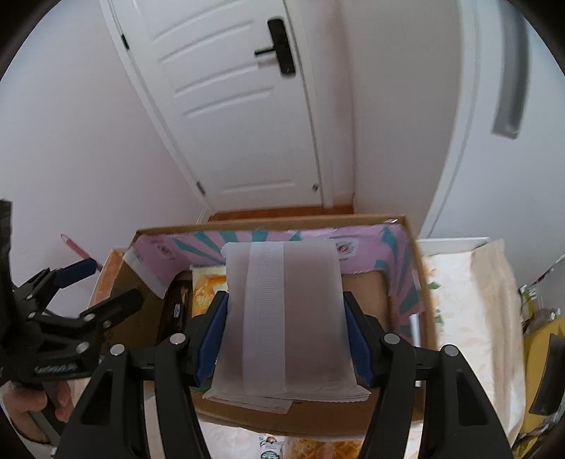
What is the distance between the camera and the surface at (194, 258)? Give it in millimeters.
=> approximately 260 millimeters
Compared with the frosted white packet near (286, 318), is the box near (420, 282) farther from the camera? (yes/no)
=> yes
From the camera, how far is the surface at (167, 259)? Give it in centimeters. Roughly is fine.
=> approximately 27 centimeters
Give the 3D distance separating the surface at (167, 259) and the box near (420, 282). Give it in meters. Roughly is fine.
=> approximately 0.30 meters
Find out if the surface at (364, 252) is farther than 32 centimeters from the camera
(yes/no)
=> no
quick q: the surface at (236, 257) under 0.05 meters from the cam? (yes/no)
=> no
